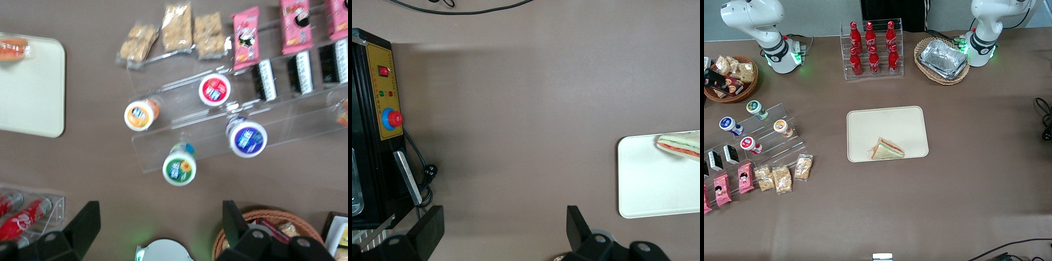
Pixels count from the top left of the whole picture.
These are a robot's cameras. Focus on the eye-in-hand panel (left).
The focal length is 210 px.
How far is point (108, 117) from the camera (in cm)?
58.3
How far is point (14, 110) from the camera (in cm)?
60.7
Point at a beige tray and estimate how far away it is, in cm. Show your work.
Position in the image: (27, 86)
Edges: (32, 36), (32, 134)
Size in pixels = 134 − 36 = 98 px
Real size ≈ 27.3 cm
Depth = focal length × real size / size in pixels = 210 × 27.3 / 98 = 58.5 cm
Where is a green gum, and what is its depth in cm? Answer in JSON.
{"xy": [179, 166], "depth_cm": 34.4}
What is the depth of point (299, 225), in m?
0.53
